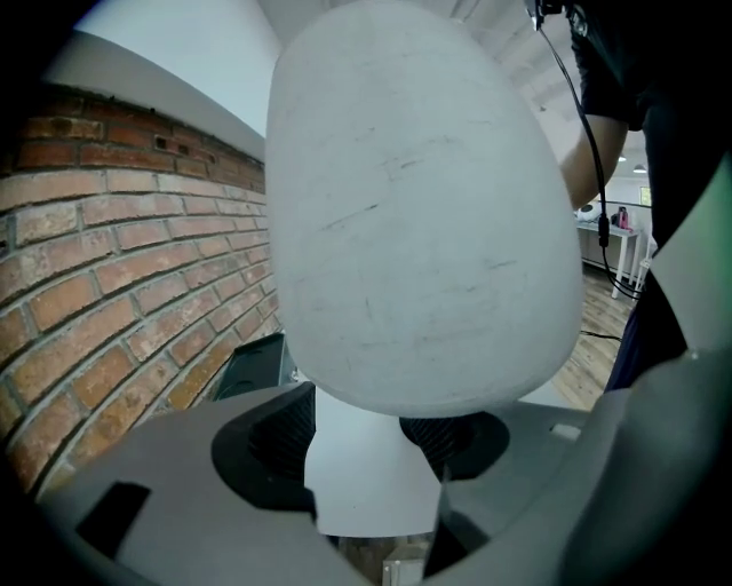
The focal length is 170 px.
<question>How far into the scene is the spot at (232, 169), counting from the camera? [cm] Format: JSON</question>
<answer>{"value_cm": 45.1}</answer>
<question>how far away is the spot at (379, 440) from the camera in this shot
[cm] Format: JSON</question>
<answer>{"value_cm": 20.0}</answer>
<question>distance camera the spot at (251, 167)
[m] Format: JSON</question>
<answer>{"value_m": 0.566}</answer>
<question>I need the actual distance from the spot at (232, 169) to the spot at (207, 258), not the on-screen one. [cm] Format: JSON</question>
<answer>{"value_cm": 38.3}</answer>
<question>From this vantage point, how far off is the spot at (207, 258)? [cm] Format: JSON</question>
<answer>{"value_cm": 34.3}</answer>
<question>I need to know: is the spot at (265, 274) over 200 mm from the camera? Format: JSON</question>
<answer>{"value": true}</answer>
